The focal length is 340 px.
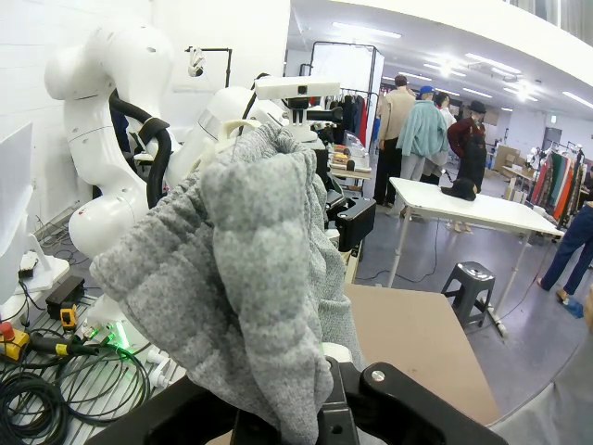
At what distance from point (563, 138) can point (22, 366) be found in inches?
301.04

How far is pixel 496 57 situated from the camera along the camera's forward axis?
13.495 feet

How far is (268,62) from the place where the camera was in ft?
11.89

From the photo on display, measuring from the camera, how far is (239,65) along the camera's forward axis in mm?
3626

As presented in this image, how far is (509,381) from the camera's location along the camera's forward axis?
1645 mm

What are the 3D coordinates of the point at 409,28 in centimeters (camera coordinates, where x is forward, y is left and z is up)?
(396.1, -159.3, 289.3)

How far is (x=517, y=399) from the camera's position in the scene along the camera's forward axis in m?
1.50

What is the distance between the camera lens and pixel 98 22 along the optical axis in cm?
251.3

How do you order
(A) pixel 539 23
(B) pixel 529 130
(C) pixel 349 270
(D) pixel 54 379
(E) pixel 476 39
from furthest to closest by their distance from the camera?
(B) pixel 529 130 > (E) pixel 476 39 > (A) pixel 539 23 > (C) pixel 349 270 > (D) pixel 54 379

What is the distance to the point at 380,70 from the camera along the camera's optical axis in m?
4.49

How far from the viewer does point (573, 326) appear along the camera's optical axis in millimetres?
2138

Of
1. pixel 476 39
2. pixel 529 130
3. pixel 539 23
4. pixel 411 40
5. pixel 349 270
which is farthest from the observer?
pixel 529 130

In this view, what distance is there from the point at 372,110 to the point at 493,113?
3.14m

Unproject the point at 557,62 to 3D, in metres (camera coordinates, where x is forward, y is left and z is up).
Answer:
(3.291, -3.735, 2.433)

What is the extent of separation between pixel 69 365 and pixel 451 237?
394.7cm

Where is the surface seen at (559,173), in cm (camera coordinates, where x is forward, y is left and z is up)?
(347.5, -352.2, 78.5)

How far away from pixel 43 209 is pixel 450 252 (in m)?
4.11

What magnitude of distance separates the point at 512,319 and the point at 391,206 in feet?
8.19

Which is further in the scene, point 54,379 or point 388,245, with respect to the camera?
point 388,245

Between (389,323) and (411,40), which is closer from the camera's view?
(389,323)

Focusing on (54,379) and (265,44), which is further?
(265,44)

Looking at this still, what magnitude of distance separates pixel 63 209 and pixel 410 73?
6057 millimetres

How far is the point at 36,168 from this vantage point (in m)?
2.28
